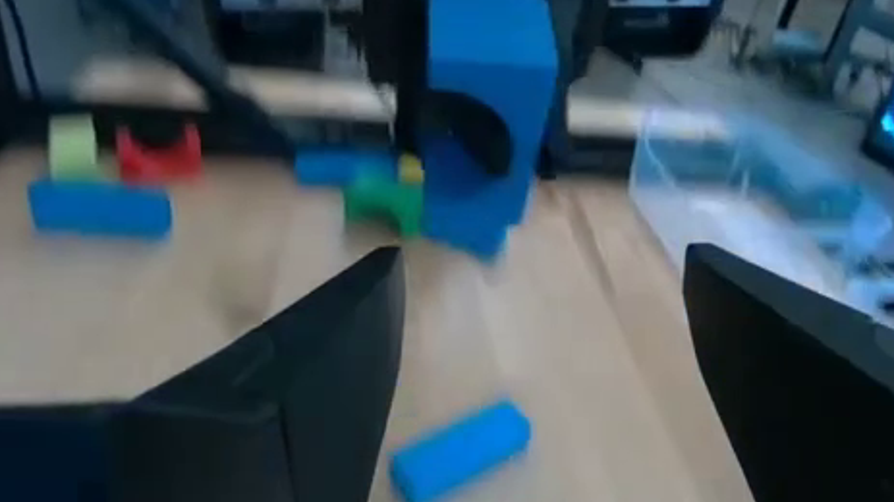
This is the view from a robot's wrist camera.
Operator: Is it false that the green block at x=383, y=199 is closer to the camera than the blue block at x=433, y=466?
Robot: yes
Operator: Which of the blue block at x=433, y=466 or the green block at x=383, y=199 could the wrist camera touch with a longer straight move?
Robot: the green block
